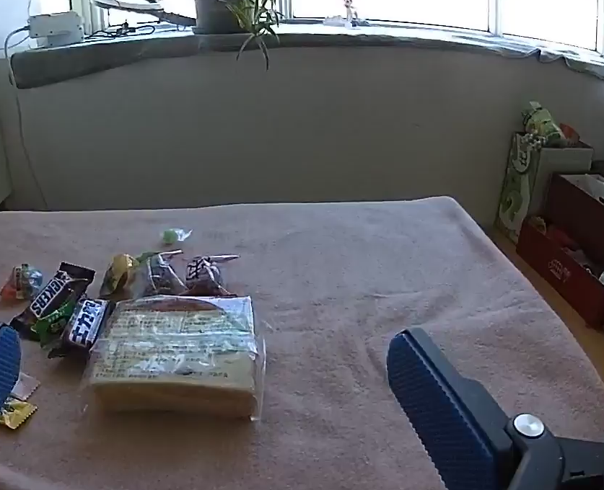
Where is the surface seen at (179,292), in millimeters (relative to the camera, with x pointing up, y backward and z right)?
(-40, -351, -98)

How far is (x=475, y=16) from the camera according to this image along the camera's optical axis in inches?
60.94

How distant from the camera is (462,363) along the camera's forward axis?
0.313m

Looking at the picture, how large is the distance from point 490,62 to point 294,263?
2.435 ft

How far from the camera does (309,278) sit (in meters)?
0.412

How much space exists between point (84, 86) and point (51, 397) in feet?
2.360

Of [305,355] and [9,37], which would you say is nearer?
[305,355]

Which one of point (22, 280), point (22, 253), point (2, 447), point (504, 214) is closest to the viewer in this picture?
point (2, 447)

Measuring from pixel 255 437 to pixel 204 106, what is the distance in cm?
71.5

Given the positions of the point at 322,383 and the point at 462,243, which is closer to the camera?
the point at 322,383

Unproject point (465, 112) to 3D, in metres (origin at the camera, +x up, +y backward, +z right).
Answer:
(0.280, -0.919, 0.376)

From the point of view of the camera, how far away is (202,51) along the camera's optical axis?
78.1 cm

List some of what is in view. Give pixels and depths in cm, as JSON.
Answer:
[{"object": "dark candy bar", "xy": [86, 324], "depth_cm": 30.6}, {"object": "yellow candy", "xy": [16, 412], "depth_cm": 23.4}, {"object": "bagged sandwich", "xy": [180, 357], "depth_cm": 26.1}]

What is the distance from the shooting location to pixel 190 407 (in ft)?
0.826

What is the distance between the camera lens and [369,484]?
22.6cm

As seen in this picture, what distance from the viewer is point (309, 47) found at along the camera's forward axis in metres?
0.810

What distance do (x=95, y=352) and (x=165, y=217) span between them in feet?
0.877

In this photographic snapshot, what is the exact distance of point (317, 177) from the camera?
934mm
